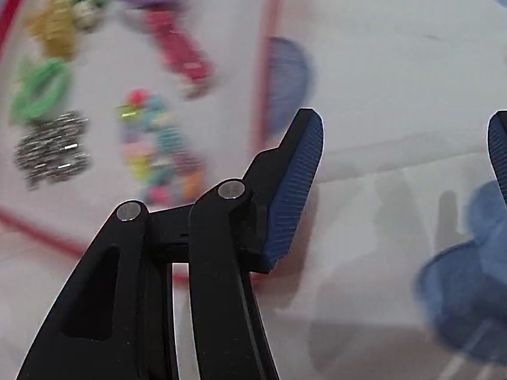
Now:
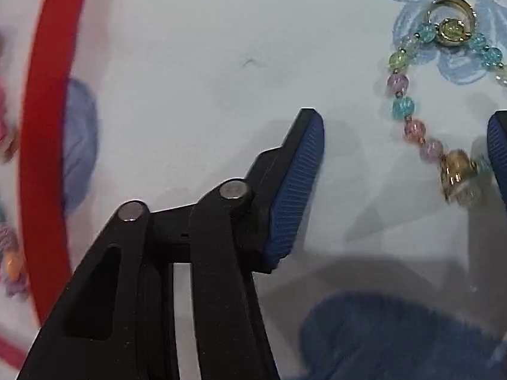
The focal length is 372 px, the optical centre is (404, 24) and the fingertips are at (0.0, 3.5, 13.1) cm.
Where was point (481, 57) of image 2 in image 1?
out of view
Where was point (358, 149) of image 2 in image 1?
[498, 94]
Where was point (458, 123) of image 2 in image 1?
out of view
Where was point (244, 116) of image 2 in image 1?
[430, 71]
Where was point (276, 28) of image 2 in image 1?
[443, 19]
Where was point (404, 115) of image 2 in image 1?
out of view
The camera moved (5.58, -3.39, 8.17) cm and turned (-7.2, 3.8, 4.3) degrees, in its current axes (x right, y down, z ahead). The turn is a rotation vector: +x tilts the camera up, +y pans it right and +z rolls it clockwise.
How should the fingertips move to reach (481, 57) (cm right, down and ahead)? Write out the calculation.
Match in image 1: out of view, so can't triangulate
Estimated depth: about 15.4 cm
Right of the camera = (x - centre x) * depth / focal length = (481 - 404) * 15.4 / 372 = 3.2 cm
Down from the camera = (y - centre y) * depth / focal length = (57 - 24) * 15.4 / 372 = 1.4 cm
Offset = (right, down, depth) - fingertips = (3.2, 1.4, 15.4) - (0.0, 3.5, 13.1) = (3.2, -2.1, 2.3) cm
Would closing now pinch that exact spot? no
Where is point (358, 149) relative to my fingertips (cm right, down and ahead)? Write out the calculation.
Match in image 1: (498, 94)
Lens distortion: small
With the camera's turn undone = (498, 94) rotated by (7.2, -3.8, -4.3) degrees = (474, 40)
Parallax in x = 474 - 358 = 116 px
Pixels from centre = 474 - 404 = 70 px
Depth = (focal length * move right - pixels from centre * move ahead) / parallax = (372 * 5.58 - 70 * 8.17) / 116 = (2075.76 - 571.9) / 116 = 1503.86 / 116 = 13.0 cm
Right of the camera: about -1.7 cm
Down from the camera: about 4.6 cm
Offset = (right, down, depth) - fingertips = (-1.7, 4.6, 13.0) - (0.0, 3.5, 13.1) = (-1.7, 1.1, -0.1) cm
Would closing now pinch that exact spot? maybe
